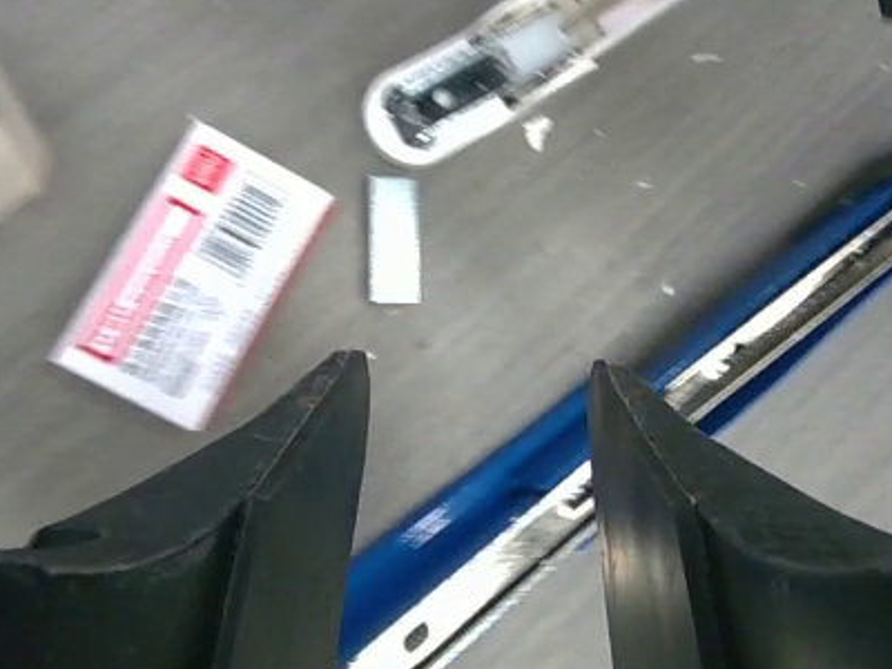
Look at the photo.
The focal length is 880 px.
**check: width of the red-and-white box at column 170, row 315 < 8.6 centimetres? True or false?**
true

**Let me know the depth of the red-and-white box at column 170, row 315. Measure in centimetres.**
21.2

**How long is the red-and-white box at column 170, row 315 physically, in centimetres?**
6.7

